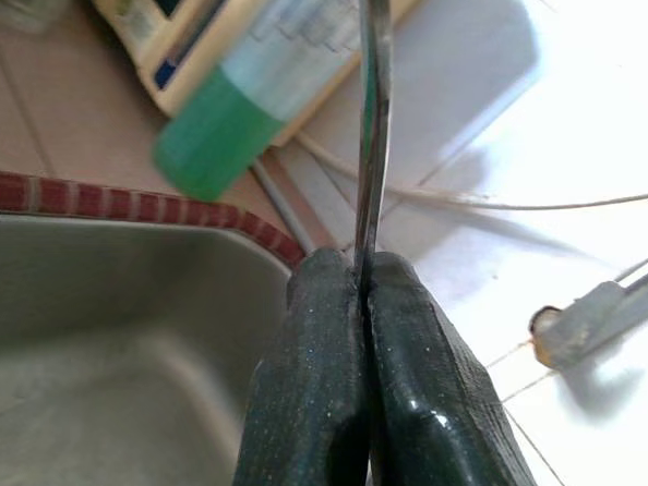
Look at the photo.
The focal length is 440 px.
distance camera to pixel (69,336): 30.6 cm.
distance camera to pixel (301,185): 46.0 cm.
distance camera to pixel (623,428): 33.6 cm.
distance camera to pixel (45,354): 29.5 cm.
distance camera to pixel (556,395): 35.4 cm.
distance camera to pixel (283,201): 39.2 cm.
